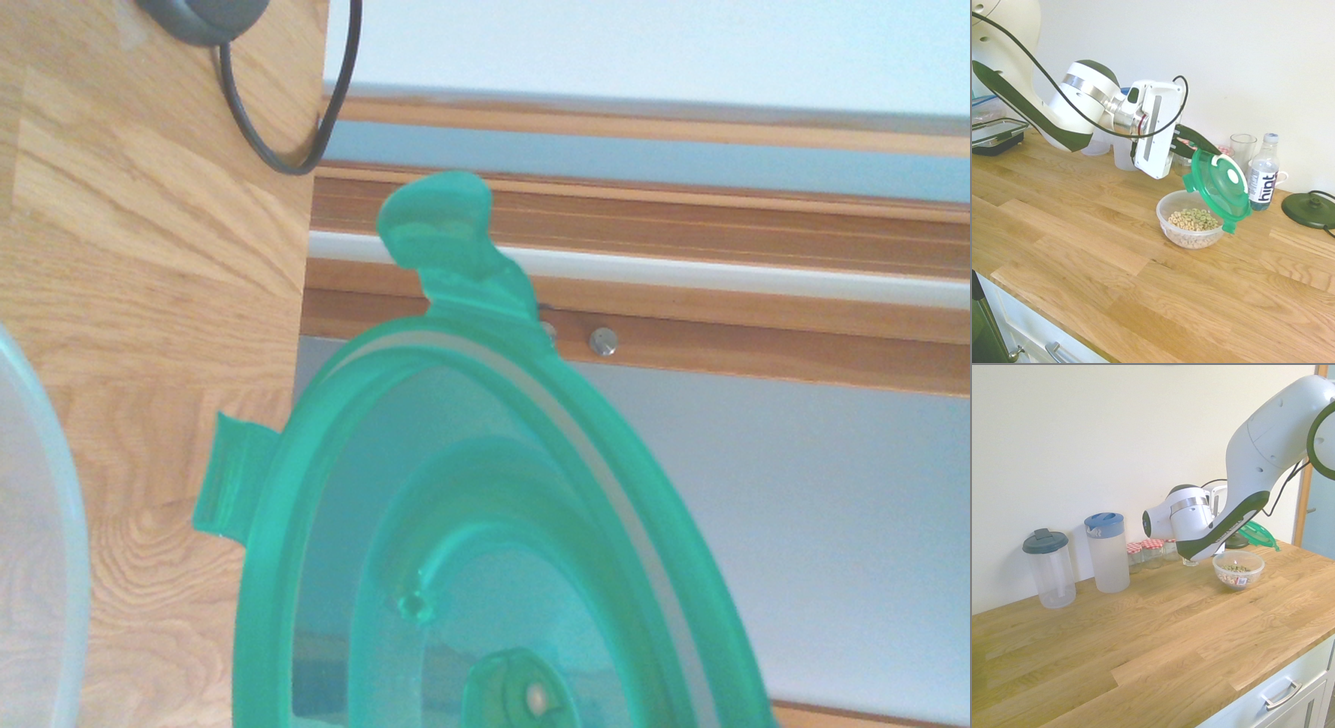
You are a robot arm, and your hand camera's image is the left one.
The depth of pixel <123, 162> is 12.9 inches.
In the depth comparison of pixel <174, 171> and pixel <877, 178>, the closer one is pixel <174, 171>.
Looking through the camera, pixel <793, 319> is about 73.9 inches away.
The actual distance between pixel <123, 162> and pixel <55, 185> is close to 1.5 inches.
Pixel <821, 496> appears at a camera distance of 74.9 inches.
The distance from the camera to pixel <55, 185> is 11.6 inches.
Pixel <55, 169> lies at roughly 11.5 inches from the camera.
